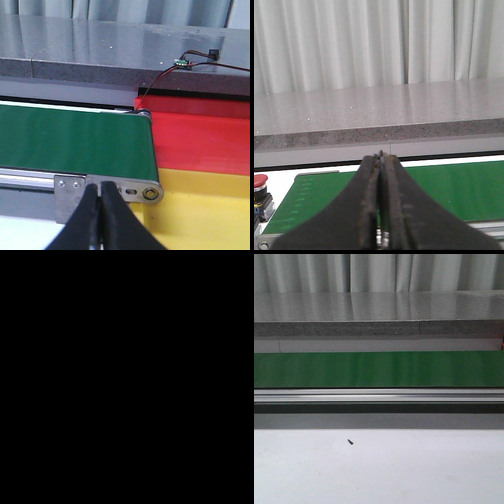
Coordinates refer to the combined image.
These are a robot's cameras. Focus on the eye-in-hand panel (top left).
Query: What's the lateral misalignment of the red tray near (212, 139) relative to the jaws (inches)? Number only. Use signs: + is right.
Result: 7.9
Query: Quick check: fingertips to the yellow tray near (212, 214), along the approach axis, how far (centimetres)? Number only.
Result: 18.5
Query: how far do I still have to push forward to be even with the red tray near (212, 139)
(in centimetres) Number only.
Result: 36.8
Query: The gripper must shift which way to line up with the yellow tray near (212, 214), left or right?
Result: right
